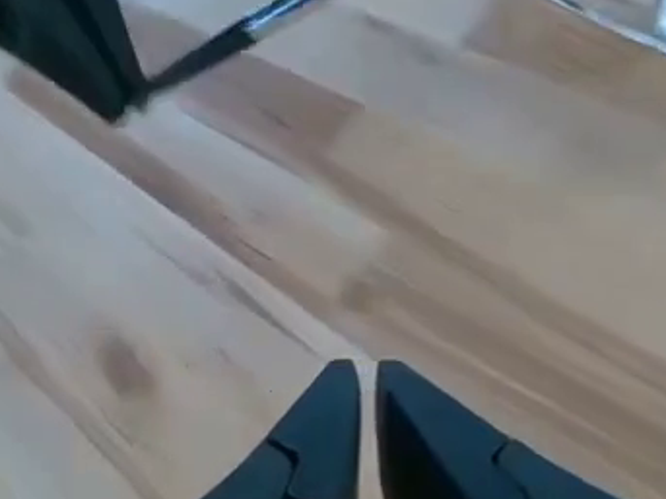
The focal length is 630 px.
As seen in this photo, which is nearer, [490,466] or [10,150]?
[490,466]

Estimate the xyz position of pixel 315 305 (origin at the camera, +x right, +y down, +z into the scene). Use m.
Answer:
(-0.007, 0.022, 0.245)

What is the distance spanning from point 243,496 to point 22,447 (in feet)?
0.790

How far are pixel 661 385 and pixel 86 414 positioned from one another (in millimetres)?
214

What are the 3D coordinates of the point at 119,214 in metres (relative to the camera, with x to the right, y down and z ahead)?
(-0.102, -0.017, 0.300)

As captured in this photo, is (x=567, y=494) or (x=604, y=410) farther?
(x=604, y=410)

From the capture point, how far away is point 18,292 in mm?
299

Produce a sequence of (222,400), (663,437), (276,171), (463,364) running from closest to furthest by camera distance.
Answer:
1. (663,437)
2. (463,364)
3. (222,400)
4. (276,171)

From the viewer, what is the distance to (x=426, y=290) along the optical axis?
233 millimetres

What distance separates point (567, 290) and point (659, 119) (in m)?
0.074

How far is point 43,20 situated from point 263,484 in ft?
0.581

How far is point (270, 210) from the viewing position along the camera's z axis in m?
0.272

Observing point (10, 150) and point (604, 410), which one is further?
point (10, 150)

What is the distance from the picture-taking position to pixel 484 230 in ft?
0.775

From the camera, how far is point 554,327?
0.697 ft

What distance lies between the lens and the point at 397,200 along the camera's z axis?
254 millimetres

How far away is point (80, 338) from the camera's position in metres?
0.274

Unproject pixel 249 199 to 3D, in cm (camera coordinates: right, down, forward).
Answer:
(-3.7, -2.2, 27.8)

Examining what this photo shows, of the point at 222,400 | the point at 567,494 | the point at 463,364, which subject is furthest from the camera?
the point at 222,400

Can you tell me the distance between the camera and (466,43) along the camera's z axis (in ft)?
0.912

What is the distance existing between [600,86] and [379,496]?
0.570ft

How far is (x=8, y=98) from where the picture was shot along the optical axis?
14.64 inches

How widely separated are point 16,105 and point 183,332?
0.201 m
